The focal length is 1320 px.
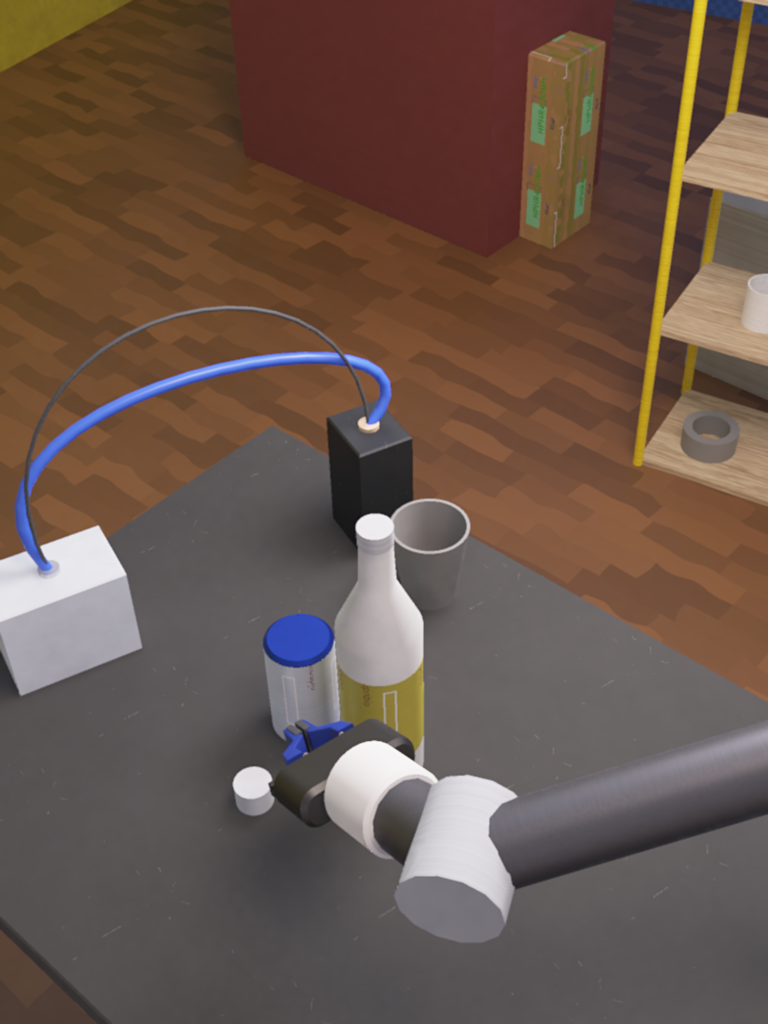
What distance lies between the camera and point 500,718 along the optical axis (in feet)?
4.246

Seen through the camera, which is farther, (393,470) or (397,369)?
(397,369)

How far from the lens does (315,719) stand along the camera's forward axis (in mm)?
1247

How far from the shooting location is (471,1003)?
1.077 m

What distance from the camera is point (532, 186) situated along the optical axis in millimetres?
3221

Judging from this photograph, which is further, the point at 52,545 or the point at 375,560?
the point at 52,545

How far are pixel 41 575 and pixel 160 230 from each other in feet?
7.442

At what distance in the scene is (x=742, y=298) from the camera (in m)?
2.523

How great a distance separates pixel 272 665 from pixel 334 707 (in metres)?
0.090

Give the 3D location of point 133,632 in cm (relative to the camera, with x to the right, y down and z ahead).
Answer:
(-25.6, 12.3, 135.2)

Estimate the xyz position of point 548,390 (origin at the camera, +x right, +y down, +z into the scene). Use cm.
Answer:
(35.6, -26.3, 286.3)

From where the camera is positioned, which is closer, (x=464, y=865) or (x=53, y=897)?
(x=464, y=865)

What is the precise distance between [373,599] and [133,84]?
3368mm

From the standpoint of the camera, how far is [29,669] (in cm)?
131.2

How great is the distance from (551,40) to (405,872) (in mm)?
2597

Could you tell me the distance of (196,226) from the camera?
134.57 inches

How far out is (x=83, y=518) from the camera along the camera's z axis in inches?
102.07
